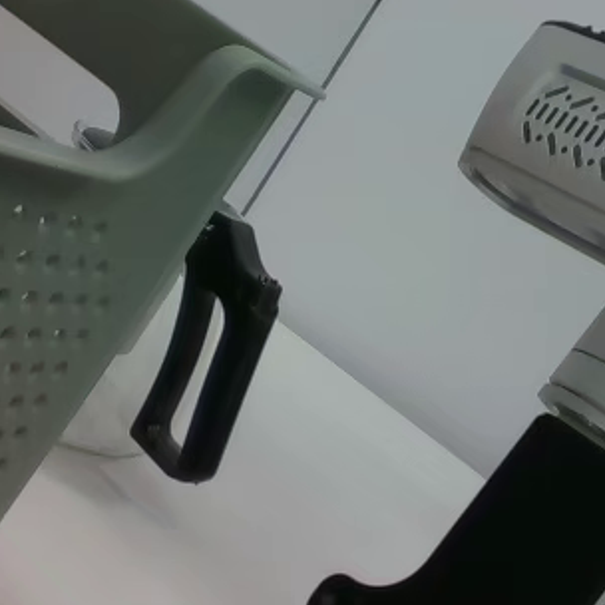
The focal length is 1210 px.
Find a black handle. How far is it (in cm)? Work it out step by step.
Pixel: (223, 263)
Opposite edges: (170, 477), (250, 227)
Span in the image = √((250 - 170)² + (477 - 227)²) = 262 px
Physical span ≈ 10.9 cm
Distance from the camera = focal length · physical span / span in the image = 1210 · 10.9 / 262 = 50.3 cm
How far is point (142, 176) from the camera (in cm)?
26.4
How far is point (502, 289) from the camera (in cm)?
89.1
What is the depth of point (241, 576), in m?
0.502
